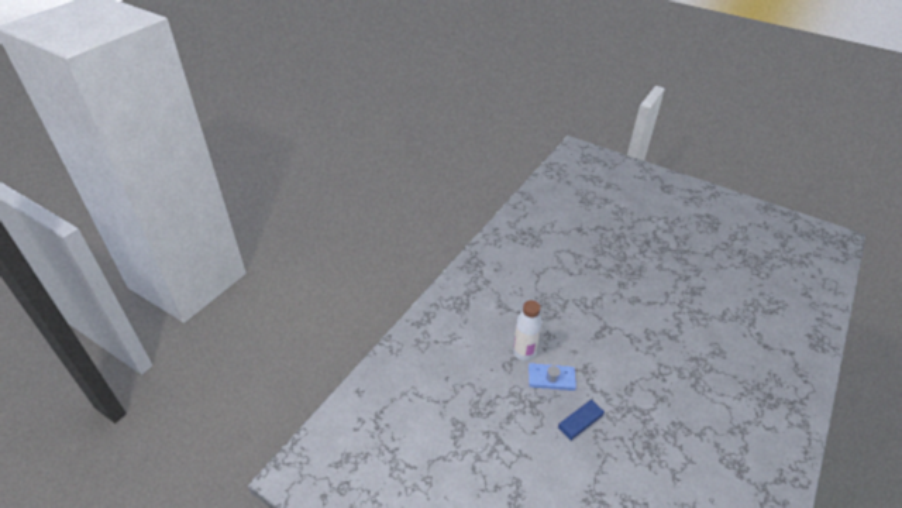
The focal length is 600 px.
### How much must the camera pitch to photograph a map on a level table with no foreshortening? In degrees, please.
46 degrees.

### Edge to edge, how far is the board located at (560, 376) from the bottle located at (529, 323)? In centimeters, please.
1.3 cm.

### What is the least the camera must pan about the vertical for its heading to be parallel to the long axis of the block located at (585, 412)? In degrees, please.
52 degrees.

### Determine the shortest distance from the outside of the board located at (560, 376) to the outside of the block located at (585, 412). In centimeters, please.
3.3 cm.

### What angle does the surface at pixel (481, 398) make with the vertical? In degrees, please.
90 degrees.

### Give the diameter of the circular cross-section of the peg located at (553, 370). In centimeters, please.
2.2 cm.

